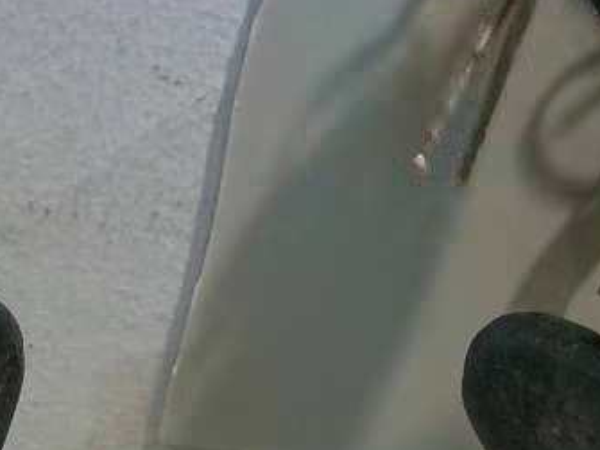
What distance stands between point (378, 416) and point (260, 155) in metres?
0.093

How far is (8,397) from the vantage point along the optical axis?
93 millimetres

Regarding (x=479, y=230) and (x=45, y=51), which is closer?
(x=45, y=51)

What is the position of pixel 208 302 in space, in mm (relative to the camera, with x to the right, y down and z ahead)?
(-26, 22, 208)

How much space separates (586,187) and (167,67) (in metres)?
0.118

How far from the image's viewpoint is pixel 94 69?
0.181 m

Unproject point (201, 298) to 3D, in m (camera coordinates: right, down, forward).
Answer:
(-0.028, 0.021, 0.207)

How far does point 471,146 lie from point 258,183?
0.187 feet

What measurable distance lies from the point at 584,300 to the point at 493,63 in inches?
3.04

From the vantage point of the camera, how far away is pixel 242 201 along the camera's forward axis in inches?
7.84

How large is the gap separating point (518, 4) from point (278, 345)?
11.0cm

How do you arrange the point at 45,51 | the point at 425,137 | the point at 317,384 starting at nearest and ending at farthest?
1. the point at 45,51
2. the point at 425,137
3. the point at 317,384

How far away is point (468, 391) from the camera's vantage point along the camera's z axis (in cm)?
10.8

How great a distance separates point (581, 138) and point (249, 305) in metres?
0.099

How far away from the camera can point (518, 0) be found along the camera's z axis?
7.56 inches

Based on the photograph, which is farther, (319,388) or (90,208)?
(319,388)

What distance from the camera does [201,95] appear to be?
188 millimetres

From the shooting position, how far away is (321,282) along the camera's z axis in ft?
0.693

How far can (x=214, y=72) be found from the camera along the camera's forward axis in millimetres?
187

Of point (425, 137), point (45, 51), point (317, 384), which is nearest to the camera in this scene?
point (45, 51)

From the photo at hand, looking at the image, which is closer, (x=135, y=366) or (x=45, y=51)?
(x=45, y=51)

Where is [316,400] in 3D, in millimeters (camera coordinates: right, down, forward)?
(5, 54, 226)

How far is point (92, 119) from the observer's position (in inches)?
7.29
